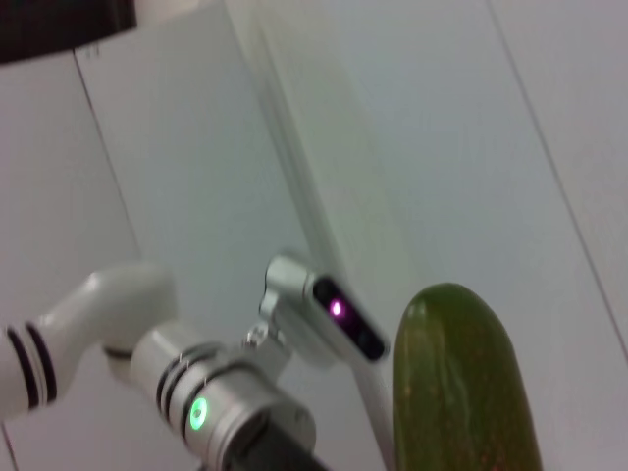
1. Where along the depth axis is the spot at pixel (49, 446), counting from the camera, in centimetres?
About 113.3 centimetres.
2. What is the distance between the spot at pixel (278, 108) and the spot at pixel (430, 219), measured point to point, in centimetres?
About 59.9 centimetres.
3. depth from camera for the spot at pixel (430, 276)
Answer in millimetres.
About 787 millimetres.
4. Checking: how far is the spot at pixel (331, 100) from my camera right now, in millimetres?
About 934 millimetres.
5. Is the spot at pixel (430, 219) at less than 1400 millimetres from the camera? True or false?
True.
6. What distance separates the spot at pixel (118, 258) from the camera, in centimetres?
About 123.1 centimetres.
